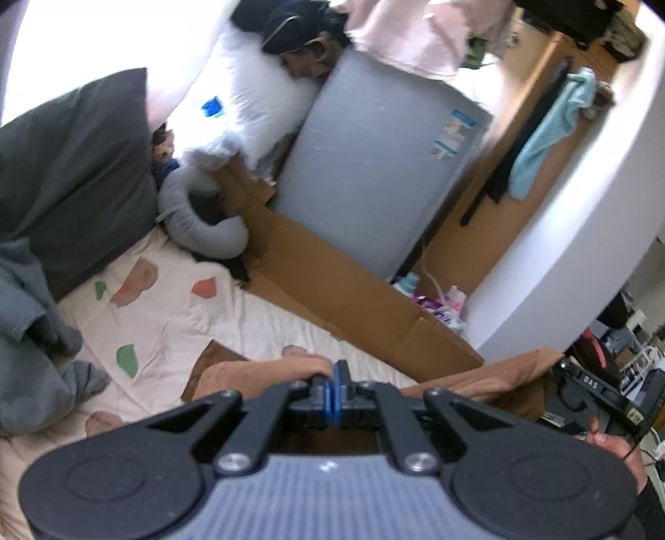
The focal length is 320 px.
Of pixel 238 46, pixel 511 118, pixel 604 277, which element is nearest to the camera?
pixel 604 277

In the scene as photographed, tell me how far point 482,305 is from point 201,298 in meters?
0.875

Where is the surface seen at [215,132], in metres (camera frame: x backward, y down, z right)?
(-0.824, -0.407, -0.343)

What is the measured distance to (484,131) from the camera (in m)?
0.732

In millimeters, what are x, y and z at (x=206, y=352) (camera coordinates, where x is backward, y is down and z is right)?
(-636, 178, -277)

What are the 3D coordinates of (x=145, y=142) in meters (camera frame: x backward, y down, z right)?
(-0.631, -0.317, -0.457)

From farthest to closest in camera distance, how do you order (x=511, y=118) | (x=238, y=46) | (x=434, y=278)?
(x=434, y=278) → (x=511, y=118) → (x=238, y=46)

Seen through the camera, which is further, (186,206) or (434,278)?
(434,278)

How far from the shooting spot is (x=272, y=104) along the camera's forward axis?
2.632ft

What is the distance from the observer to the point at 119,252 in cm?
66.3

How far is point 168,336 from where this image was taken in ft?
2.034

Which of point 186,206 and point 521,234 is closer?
point 186,206

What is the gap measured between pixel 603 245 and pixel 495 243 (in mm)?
439

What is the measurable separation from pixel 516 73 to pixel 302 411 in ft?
4.435

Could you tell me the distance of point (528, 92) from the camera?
0.796 m

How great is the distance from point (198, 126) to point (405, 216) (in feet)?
2.222

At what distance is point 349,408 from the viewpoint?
89mm

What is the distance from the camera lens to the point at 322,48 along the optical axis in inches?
29.27

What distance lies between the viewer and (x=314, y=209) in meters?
0.931

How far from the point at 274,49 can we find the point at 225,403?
0.927 metres

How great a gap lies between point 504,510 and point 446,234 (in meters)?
1.113

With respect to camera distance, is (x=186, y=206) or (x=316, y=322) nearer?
(x=186, y=206)

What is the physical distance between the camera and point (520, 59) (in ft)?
2.813
